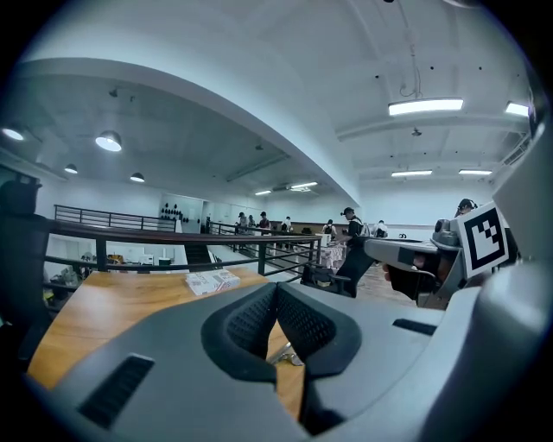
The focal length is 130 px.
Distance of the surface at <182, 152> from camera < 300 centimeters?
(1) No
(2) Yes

(1)

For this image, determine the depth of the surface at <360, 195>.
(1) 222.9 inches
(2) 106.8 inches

(1)

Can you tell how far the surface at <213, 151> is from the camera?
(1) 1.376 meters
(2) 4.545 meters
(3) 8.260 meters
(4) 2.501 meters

(2)

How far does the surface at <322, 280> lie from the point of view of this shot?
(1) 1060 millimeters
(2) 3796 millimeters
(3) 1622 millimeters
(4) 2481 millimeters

(3)

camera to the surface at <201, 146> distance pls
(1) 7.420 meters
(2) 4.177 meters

(2)

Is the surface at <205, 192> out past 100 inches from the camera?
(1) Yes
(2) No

(1)

